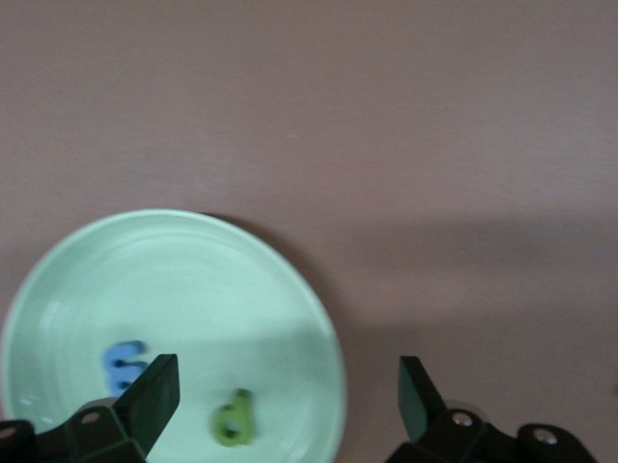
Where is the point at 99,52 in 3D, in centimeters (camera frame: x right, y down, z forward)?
(-13.1, -11.3, 22.8)

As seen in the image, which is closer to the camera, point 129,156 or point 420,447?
point 420,447

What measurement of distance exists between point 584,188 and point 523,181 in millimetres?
34

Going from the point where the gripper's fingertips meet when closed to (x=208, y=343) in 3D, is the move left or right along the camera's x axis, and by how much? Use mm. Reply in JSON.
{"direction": "left", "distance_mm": 54}

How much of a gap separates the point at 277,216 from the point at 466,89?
132 millimetres

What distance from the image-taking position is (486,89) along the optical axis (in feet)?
0.700

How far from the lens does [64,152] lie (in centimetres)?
23.4

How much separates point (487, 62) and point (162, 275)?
0.229 metres

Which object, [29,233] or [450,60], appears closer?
[450,60]

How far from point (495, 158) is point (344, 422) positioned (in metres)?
0.183

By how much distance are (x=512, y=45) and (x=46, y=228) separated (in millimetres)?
303

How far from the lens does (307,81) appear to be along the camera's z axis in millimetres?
220

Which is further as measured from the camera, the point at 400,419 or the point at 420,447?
the point at 400,419

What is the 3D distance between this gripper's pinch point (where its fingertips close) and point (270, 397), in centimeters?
7.5

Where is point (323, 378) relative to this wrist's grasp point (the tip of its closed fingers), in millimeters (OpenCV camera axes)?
(17, 19, 47)

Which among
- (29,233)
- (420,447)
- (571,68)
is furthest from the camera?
(29,233)

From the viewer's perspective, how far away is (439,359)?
22.5 centimetres

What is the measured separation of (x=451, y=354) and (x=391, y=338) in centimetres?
3.7

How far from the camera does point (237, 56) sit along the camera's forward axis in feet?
0.729

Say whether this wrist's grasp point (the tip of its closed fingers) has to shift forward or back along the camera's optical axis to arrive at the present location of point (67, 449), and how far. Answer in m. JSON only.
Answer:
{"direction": "back", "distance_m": 0.069}

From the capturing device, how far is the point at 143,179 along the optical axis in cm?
23.1

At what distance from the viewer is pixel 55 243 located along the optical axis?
0.781 feet

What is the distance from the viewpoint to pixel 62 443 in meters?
0.100

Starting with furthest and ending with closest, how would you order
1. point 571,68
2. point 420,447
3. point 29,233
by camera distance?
point 29,233 → point 571,68 → point 420,447

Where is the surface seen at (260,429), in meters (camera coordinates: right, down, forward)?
(-0.032, 0.120, 0.229)

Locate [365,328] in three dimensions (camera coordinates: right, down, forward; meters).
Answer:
(0.032, 0.056, 0.226)

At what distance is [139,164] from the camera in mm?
231
